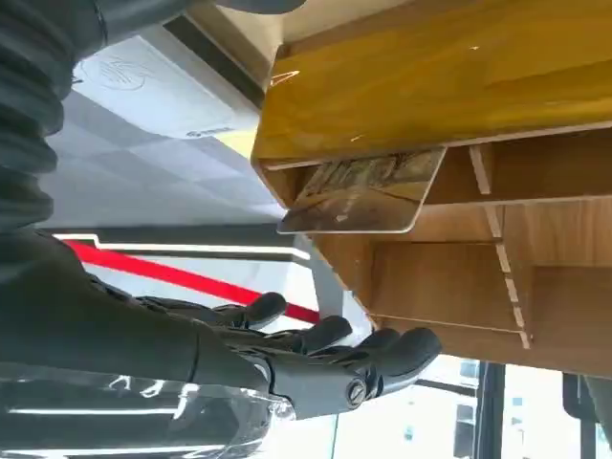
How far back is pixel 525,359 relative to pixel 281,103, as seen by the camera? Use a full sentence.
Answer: The camera's distance to pixel 525,359 is greater than its distance to pixel 281,103 by 3.9 cm.
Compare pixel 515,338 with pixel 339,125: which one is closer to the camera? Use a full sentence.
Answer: Between pixel 339,125 and pixel 515,338, the nearer to the camera turns out to be pixel 339,125.
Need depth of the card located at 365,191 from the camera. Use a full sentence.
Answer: The card located at 365,191 appears at a camera distance of 14.8 cm.
